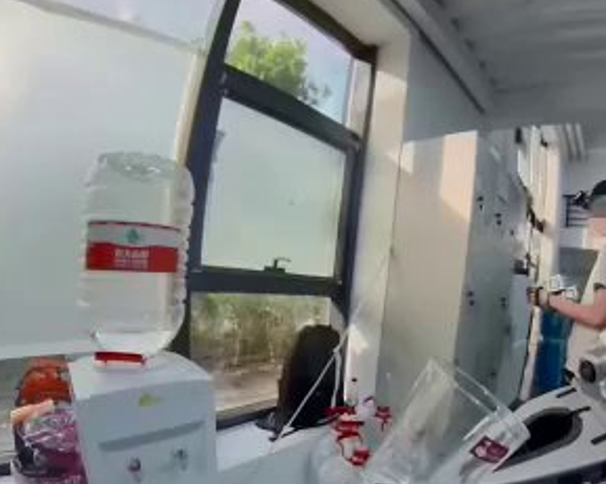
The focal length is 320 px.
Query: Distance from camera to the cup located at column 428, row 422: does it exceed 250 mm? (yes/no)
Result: No
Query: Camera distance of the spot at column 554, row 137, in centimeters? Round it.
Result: 577 cm
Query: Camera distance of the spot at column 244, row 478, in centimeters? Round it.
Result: 101 cm
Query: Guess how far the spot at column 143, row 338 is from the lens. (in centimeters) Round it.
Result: 67 cm
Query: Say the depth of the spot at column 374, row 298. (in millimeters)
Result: 1669 mm
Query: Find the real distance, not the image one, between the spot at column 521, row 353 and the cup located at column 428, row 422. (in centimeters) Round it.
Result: 252 cm
